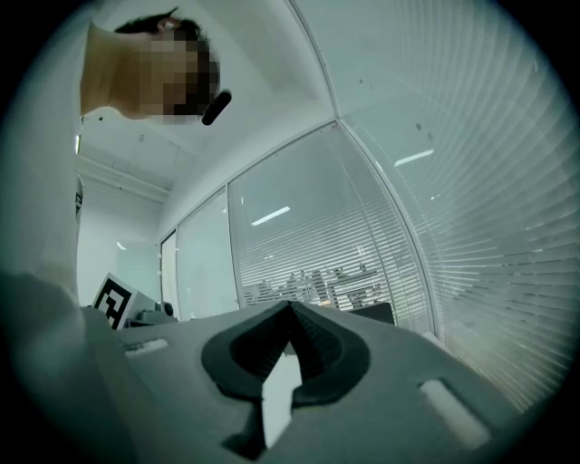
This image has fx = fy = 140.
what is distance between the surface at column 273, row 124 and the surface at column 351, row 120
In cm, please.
87.4
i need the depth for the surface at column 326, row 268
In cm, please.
77.9
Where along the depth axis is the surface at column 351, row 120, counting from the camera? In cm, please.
75.8
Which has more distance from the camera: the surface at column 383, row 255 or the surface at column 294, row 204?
surface at column 294, row 204
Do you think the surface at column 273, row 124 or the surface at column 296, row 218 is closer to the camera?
surface at column 296, row 218
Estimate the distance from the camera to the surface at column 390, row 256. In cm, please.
64.6
